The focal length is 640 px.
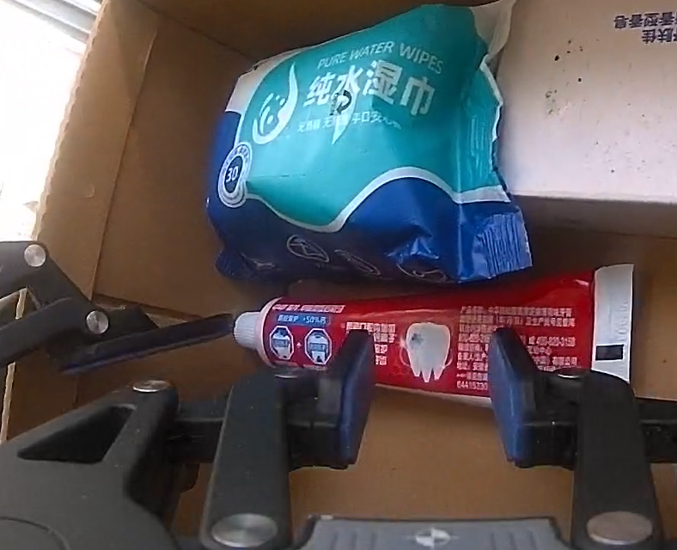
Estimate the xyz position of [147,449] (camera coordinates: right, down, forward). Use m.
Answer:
(-0.025, 0.022, 0.077)

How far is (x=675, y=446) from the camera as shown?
7.9cm

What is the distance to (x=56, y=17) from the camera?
118.3 centimetres

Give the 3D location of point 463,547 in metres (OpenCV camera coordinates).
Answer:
(0.011, 0.027, 0.057)

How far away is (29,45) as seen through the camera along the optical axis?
1293mm

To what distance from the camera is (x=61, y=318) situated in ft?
0.69

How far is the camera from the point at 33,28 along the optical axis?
1.27 metres

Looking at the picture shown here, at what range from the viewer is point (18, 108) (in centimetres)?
130.8

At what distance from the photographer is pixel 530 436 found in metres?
0.09

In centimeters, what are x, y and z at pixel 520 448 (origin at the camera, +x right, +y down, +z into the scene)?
(2.5, 2.6, 8.8)

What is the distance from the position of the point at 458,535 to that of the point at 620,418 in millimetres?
33

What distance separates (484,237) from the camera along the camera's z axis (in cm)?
16.2

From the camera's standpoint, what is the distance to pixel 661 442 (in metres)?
0.08
